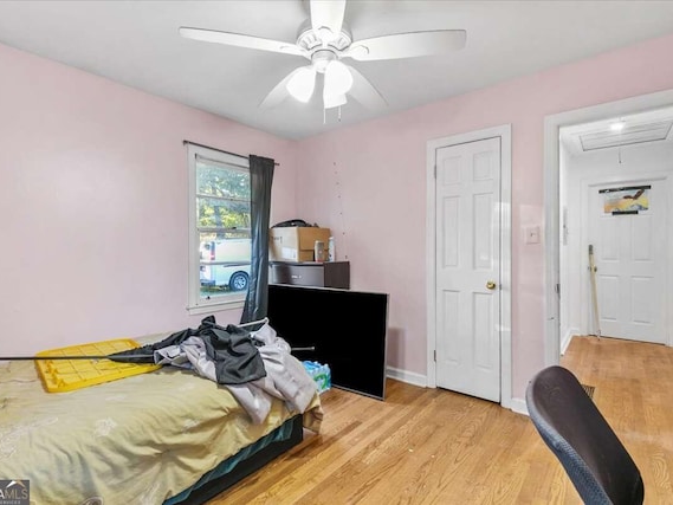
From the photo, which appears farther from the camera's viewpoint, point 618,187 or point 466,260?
point 618,187

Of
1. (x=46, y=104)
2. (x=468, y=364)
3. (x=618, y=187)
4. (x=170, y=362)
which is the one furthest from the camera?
(x=618, y=187)

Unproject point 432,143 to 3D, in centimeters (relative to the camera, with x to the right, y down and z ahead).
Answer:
(83, -94, 308)

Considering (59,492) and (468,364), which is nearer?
(59,492)

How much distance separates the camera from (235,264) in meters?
3.58

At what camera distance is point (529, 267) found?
263 centimetres

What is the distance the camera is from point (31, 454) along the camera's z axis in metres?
1.16

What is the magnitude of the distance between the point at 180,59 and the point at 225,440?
2328 mm

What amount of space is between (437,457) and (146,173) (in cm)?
289

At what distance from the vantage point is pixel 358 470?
6.51 feet

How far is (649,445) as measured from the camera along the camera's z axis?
2.18m

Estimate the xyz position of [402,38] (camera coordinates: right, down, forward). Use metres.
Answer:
(0.30, -0.96, 1.60)

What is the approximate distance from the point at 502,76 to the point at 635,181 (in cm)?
326

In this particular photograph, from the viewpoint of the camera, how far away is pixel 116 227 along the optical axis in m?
2.65

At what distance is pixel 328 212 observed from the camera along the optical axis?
383cm

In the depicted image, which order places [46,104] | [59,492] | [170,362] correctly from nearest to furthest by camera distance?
[59,492]
[170,362]
[46,104]

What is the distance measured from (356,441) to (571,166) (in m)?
4.80

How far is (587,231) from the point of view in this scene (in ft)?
16.2

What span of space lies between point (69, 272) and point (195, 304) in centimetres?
101

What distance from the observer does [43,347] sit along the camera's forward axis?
229 cm

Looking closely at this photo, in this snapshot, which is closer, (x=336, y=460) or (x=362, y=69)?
(x=336, y=460)

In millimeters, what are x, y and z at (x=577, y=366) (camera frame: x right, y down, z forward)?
(2521, 1187, 3747)

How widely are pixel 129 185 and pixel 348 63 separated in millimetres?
1865
